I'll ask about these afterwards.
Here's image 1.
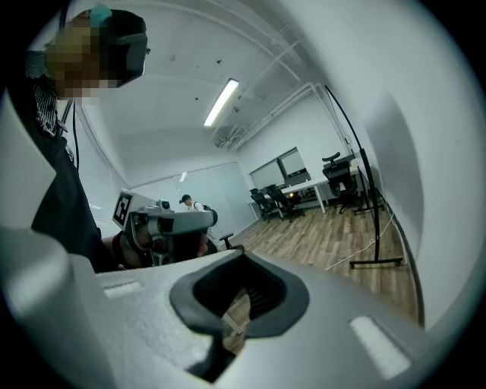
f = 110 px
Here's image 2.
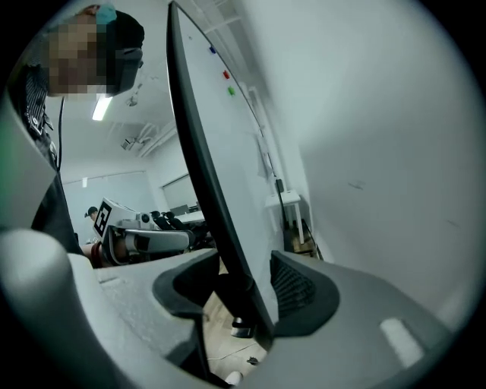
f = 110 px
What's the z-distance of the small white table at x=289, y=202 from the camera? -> 1.49 meters.
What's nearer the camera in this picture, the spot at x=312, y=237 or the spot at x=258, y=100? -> The spot at x=312, y=237.
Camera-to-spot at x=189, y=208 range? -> 3.04 meters.
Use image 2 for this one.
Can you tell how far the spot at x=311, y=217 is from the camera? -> 1.48 meters.
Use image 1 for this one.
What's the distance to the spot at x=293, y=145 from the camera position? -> 2.92 meters.
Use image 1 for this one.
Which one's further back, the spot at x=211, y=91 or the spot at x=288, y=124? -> The spot at x=288, y=124.
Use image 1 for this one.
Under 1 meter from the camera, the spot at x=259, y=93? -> No.
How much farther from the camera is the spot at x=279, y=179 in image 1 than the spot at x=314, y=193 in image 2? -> 2.65 meters.
